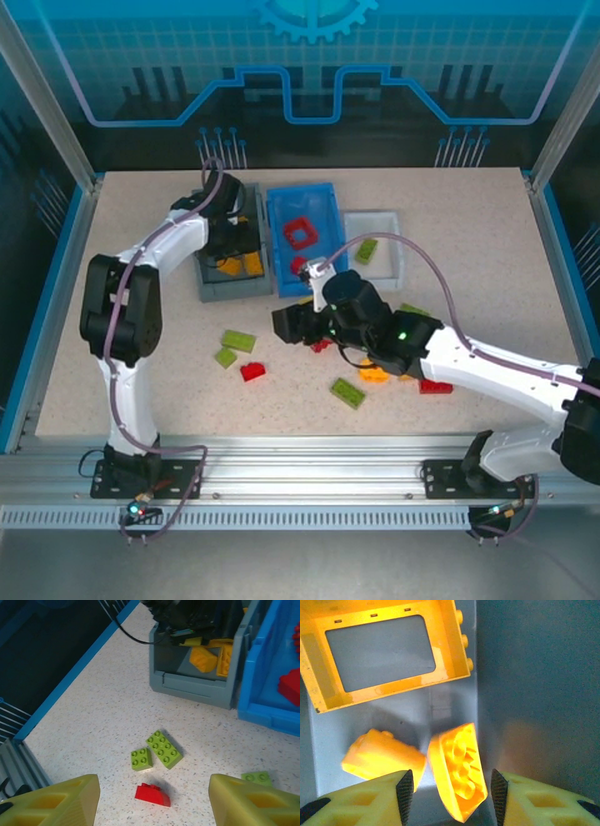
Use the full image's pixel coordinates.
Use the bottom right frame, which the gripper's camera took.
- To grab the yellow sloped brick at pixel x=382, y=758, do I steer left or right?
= left
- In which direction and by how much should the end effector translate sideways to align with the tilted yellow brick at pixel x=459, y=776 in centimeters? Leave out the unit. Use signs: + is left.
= -0.5
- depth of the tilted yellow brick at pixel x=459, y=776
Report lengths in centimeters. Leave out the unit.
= 12.6
